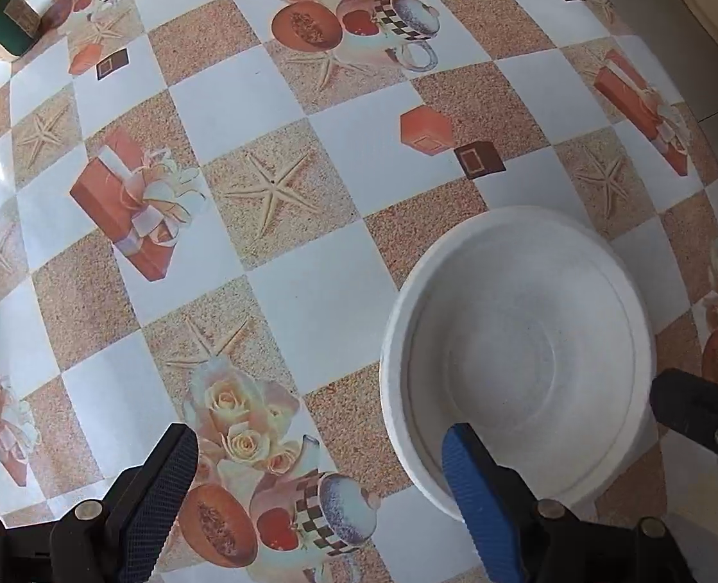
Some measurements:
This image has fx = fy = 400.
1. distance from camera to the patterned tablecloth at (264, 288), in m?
0.180
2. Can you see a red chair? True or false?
false
